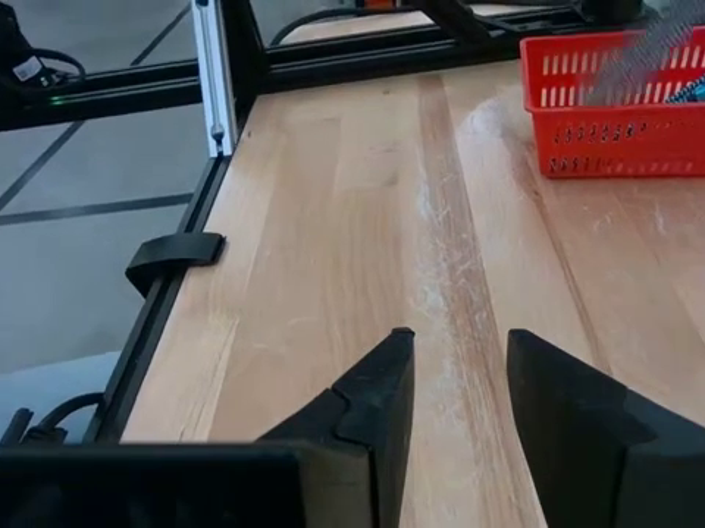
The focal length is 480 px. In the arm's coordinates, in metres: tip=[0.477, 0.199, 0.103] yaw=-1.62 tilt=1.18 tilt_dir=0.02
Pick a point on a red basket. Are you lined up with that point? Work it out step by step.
Red basket: pixel (644, 137)
Where the gripper would land if lowered straight down: (482, 514)
Error right in the picture ≈ 0.118 m
Error up in the picture ≈ 0.197 m
Picture right, in the arm's axes = (cos(yaw), sin(yaw)) = (cos(-1.62), sin(-1.62)) = (-0.049, -0.999)
Picture up, in the arm's axes = (-sin(yaw), cos(yaw)) = (0.999, -0.049)
Move = error right × picture right + error up × picture up = 0.118 × (-0.049, -0.999) + 0.197 × (0.999, -0.049) = (0.191, -0.128) m
New position = tip + move = (0.477, 0.199) + (0.191, -0.128) = (0.668, 0.071) m
Distance to move = √(0.191² + (-0.128)²) = 0.230 m
Lined up (within 0.02 m)? 0.230 ≥ 0.02, so no
